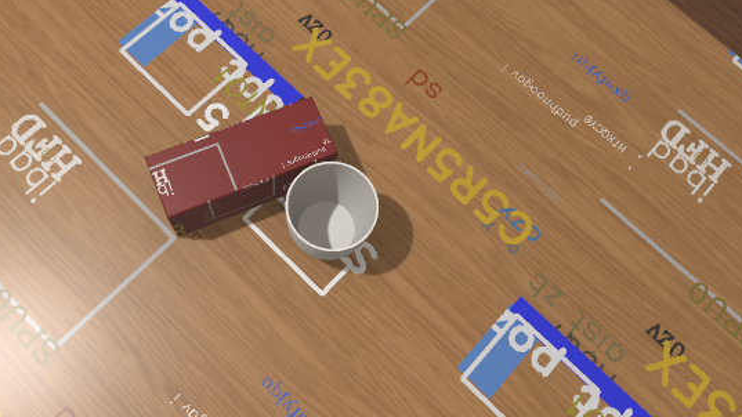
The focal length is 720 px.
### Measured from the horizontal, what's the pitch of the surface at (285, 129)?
0 deg

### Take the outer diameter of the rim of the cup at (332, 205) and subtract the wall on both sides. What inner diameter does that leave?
4.9 cm

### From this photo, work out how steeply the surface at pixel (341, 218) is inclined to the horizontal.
1 deg

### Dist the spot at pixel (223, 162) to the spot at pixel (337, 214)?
8.2 cm

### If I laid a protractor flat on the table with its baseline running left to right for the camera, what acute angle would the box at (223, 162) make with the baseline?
24 deg

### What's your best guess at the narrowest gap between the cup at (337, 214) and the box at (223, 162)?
0.5 cm

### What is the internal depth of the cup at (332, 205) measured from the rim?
5.2 cm

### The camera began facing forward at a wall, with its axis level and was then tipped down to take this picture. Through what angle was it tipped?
73 deg

